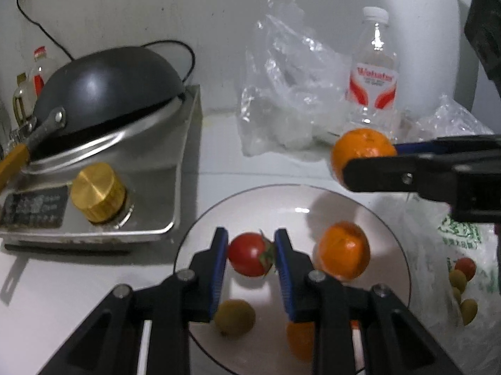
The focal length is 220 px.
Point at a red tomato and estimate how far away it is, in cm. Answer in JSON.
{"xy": [249, 254], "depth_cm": 10.5}
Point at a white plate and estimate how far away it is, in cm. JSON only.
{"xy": [385, 231], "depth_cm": 15.7}
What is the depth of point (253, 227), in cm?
19.4
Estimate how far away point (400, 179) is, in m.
0.08
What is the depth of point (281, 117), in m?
0.29
